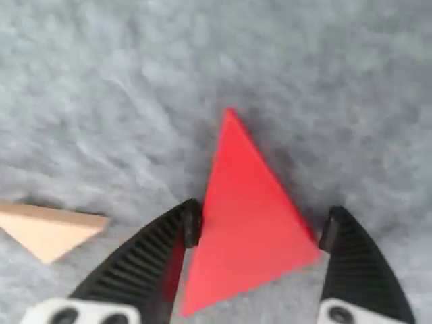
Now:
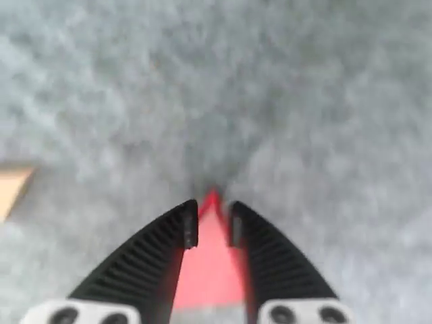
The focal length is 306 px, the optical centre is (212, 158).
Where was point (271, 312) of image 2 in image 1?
on the gripper
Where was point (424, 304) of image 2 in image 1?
out of view
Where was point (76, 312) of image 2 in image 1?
on the gripper
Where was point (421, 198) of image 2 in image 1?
out of view
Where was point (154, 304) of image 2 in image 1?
on the gripper
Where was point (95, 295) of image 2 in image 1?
on the gripper
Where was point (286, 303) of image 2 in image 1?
on the gripper
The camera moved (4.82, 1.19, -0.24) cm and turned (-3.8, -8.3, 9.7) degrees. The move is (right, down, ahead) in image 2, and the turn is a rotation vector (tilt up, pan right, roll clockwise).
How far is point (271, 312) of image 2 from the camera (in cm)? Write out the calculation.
Match in image 1: it moves with the camera, so can't triangulate
Estimated depth ≈ 7.4 cm
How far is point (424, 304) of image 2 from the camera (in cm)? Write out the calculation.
Match in image 1: out of view, so can't triangulate
Estimated depth ≈ 15.7 cm
